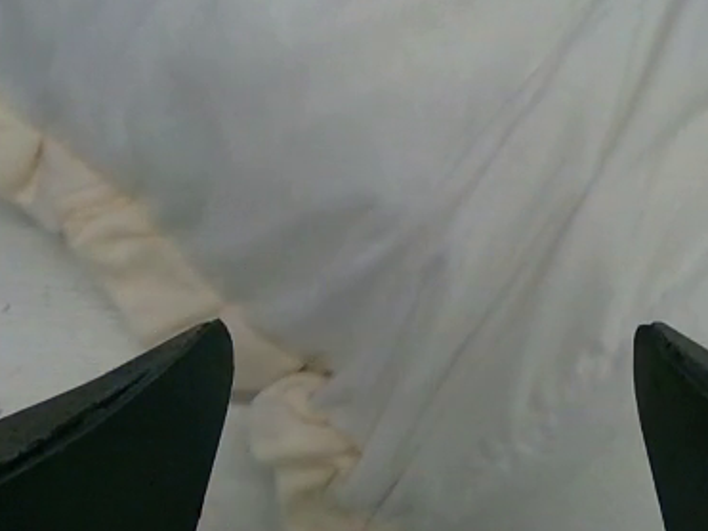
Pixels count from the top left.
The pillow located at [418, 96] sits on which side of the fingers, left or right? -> Left
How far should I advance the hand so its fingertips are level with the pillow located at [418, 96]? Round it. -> 13 cm
